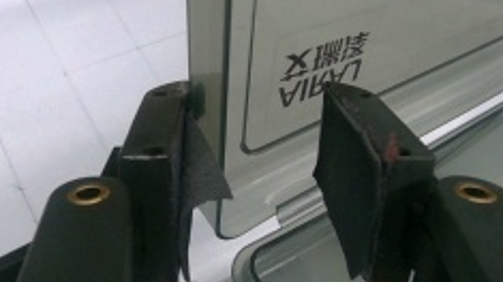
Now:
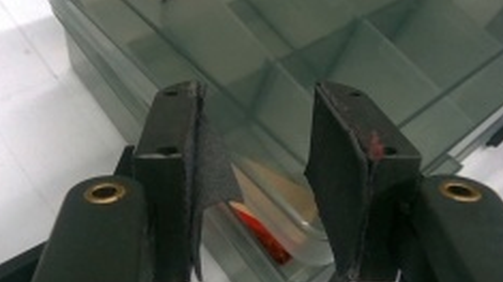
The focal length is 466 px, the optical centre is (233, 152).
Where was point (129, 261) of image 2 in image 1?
on the gripper
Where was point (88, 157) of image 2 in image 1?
out of view
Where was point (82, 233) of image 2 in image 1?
on the gripper
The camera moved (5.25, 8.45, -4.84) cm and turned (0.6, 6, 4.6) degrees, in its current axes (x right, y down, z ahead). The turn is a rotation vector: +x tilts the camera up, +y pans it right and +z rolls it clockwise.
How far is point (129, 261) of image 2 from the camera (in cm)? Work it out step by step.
Match in image 1: it moves with the camera, so can't triangulate
Depth by eye ~ 6.1 cm
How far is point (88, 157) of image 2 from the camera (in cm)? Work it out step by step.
Match in image 1: out of view, so can't triangulate
Depth by eye ~ 17.6 cm
